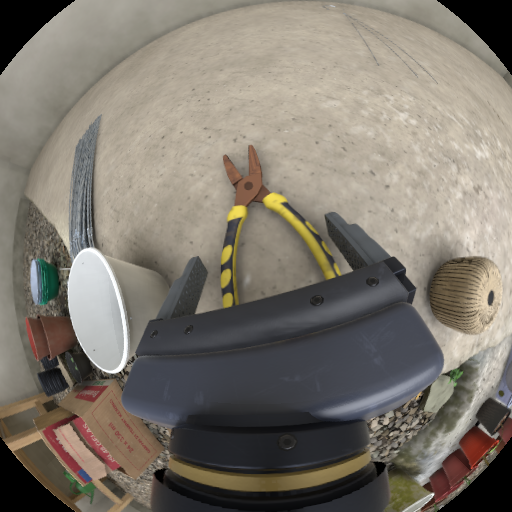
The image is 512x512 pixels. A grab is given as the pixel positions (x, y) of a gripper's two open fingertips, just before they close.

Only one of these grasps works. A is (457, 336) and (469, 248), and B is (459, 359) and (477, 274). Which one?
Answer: A

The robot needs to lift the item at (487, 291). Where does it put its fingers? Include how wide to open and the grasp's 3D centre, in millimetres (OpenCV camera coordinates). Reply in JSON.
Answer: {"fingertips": [[456, 338], [471, 247]], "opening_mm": 90, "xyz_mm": [205, 36, 96]}

